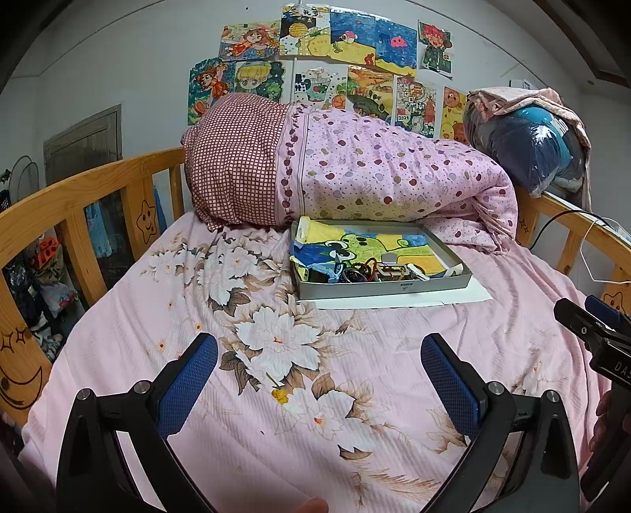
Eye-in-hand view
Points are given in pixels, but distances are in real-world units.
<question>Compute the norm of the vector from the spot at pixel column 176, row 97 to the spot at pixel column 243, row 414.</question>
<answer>The distance is about 1.385 meters.</answer>
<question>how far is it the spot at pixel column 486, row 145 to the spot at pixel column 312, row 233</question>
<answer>About 0.730 meters.</answer>
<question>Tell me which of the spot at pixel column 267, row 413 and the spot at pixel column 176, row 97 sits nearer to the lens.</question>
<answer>Going with the spot at pixel column 267, row 413.</answer>
